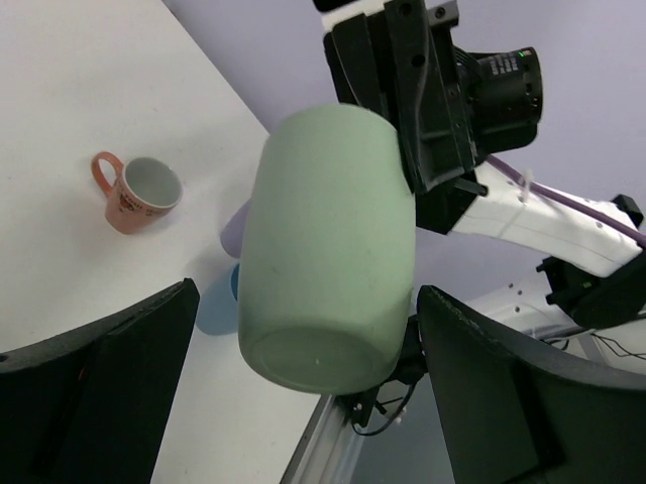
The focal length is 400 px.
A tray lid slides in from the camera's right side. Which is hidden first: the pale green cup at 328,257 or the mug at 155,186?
the pale green cup
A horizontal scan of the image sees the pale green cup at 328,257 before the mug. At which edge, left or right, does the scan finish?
left
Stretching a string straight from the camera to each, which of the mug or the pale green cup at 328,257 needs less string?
the pale green cup
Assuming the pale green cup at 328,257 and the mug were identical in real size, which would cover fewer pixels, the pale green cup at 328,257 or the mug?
the mug
